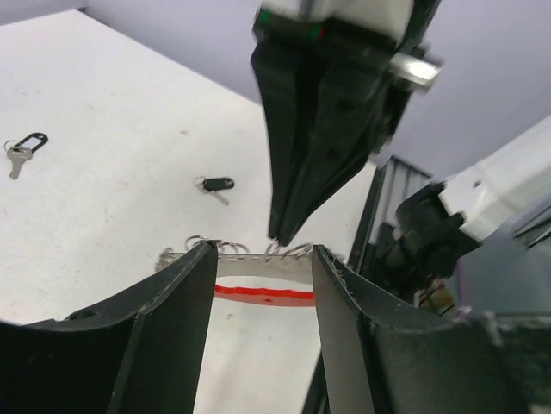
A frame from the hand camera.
To separate the silver key at 20,154 from the black-tagged key at 211,185 by inserting the gripper between them, on which side of the silver key at 20,154 does it enter in the image, right or left?
right
Which appears later when sweeping across the photo from right to left, the black-tagged key at 211,185 or the silver key at 20,154?
the silver key
